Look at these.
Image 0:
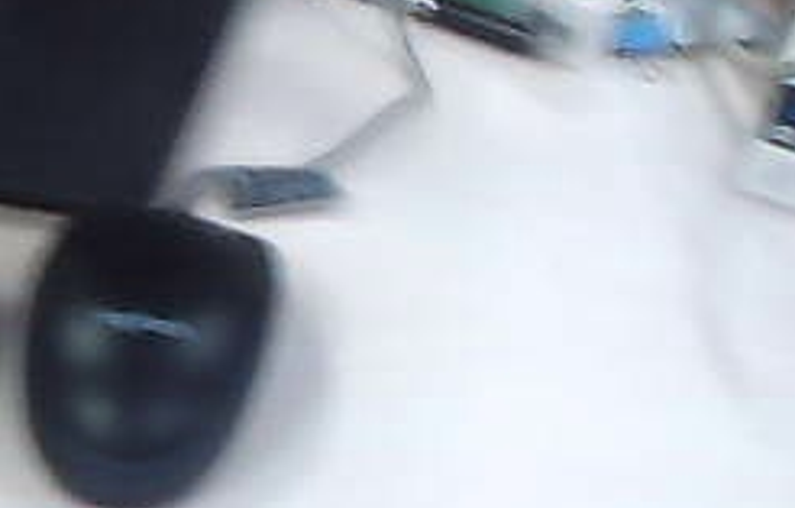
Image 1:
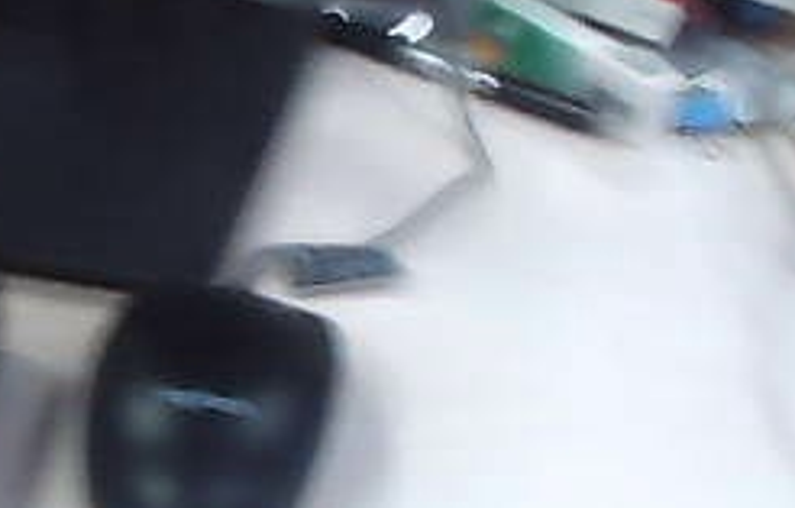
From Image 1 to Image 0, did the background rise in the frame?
yes
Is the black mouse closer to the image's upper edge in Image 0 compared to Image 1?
yes
